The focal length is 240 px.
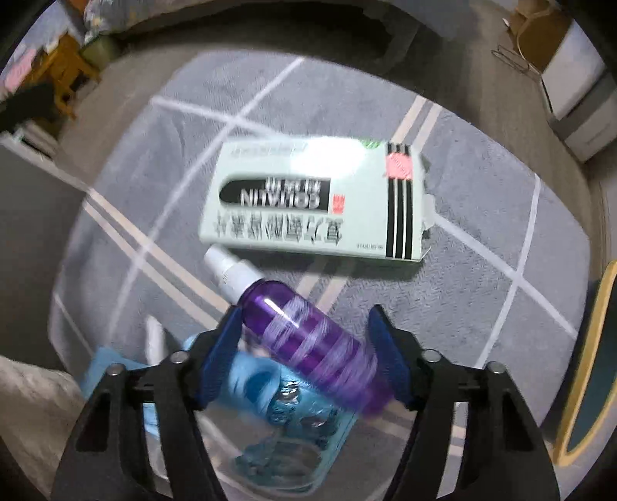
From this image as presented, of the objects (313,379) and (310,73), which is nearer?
(313,379)

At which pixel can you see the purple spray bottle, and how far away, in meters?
(309,339), 0.098 meters

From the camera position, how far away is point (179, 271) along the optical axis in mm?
142

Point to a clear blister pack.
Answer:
[293,436]

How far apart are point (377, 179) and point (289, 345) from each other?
96 mm

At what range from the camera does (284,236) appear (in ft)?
0.402

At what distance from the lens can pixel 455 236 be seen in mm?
131

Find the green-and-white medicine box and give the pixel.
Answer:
(316,200)

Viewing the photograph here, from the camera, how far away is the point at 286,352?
99mm

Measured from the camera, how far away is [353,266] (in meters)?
0.134

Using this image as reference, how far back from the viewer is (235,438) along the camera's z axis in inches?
4.61

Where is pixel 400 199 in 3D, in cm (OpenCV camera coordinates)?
(5.2, -2.9, 12.0)

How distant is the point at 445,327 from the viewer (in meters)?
0.122

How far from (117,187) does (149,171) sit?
4.2 centimetres

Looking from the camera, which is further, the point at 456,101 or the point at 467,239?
the point at 456,101

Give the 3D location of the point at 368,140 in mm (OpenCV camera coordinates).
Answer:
(37, -66, 126)

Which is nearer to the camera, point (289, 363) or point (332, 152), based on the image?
point (289, 363)

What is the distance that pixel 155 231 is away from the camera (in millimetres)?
149

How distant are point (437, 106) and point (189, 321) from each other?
9.77 inches

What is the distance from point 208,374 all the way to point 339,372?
0.055 metres
